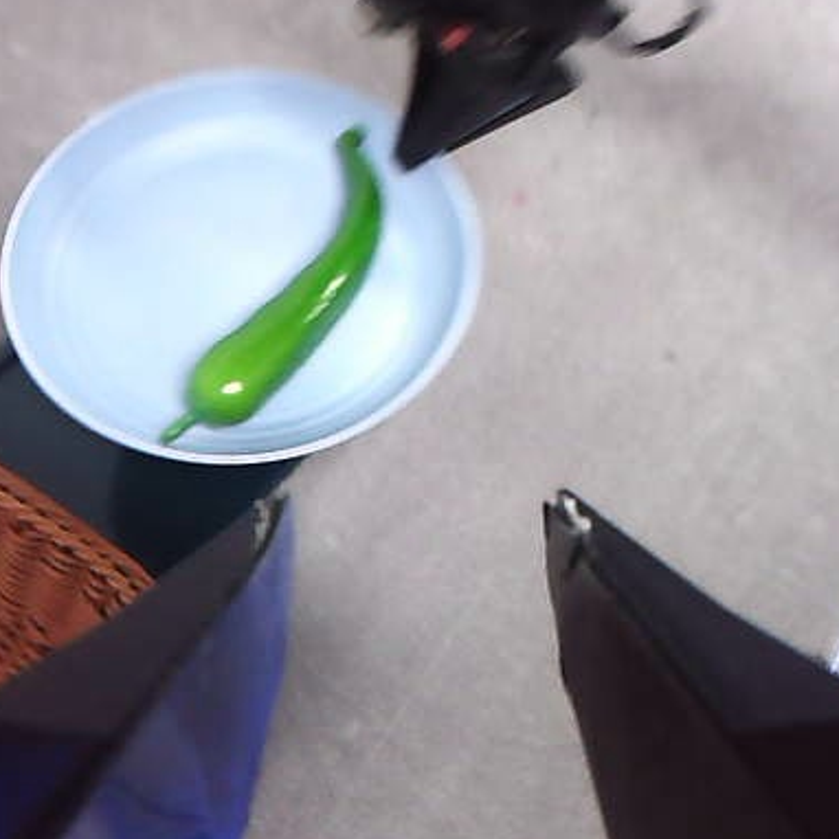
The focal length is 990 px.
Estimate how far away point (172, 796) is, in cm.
8.4
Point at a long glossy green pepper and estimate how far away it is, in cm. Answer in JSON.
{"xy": [253, 361], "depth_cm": 45.9}
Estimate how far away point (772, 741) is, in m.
0.068
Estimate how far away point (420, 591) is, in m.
0.448
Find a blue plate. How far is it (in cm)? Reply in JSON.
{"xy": [170, 218], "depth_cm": 51.5}
